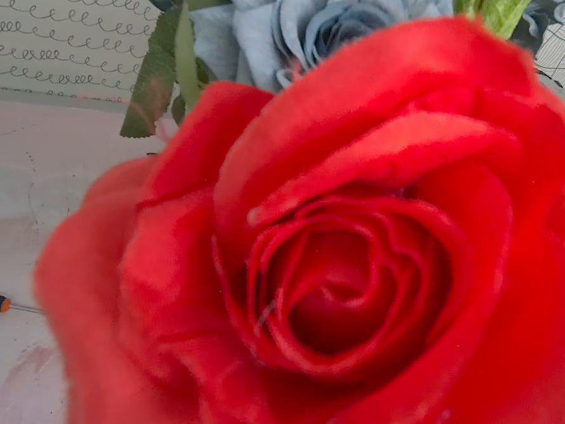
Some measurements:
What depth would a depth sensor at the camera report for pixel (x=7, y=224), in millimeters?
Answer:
Depth: 463 mm.
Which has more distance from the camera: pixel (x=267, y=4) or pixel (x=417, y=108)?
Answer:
Pixel (x=267, y=4), it's more distant.
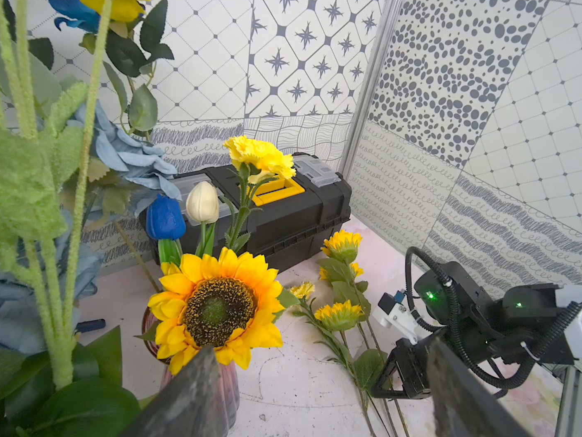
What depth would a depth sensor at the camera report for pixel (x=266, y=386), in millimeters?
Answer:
Depth: 463 mm.
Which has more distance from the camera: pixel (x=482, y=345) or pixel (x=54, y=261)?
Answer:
Pixel (x=482, y=345), it's more distant.
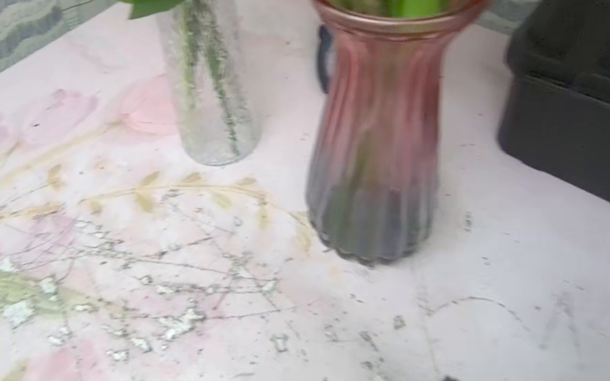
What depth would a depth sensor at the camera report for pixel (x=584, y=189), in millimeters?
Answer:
Depth: 442 mm.
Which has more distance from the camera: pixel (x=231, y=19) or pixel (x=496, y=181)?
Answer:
Pixel (x=496, y=181), it's more distant.
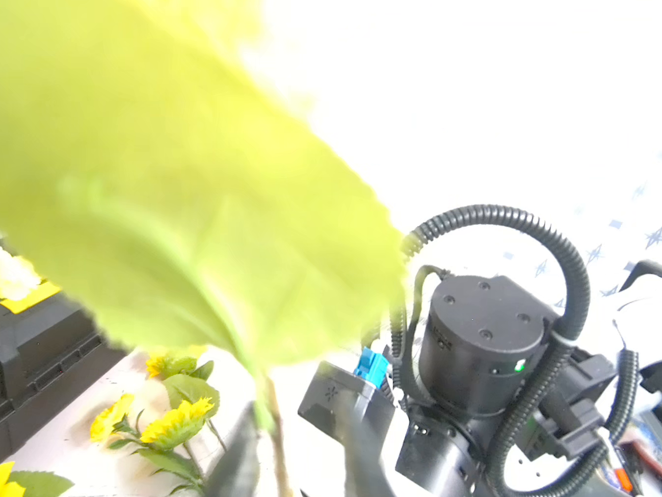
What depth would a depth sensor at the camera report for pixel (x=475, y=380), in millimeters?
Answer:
Depth: 197 mm.
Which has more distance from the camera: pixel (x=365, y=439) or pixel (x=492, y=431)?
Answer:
Pixel (x=492, y=431), it's more distant.
